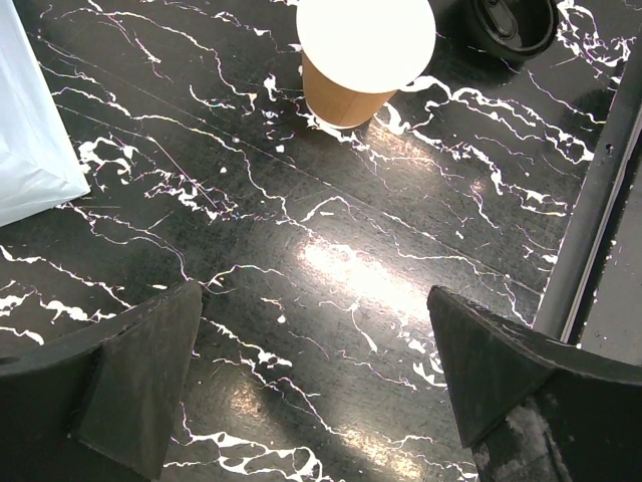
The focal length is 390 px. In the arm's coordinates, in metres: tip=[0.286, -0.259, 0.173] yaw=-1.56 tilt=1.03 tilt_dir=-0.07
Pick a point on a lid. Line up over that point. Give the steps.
Lid: pixel (371, 45)
Going straight down, the gripper lands at: (293, 301)
Error right in the image ≈ 0.039 m
Error up in the image ≈ 0.153 m
Image right, in the arm's axes = (cos(yaw), sin(yaw)) = (cos(-1.56), sin(-1.56)) = (0.011, -1.000)
Image up, in the arm's axes = (-sin(yaw), cos(yaw)) = (1.000, 0.011)
Move = error right * image right + error up * image up = 0.039 * (0.011, -1.000) + 0.153 * (1.000, 0.011) = (0.153, -0.037) m
Target = tip + move = (0.286, -0.259) + (0.153, -0.037) = (0.439, -0.296) m
Length of the move = sqrt(0.153^2 + (-0.037)^2) = 0.157 m
Lined up before moving (within 0.02 m)? 0.157 >= 0.02, so no
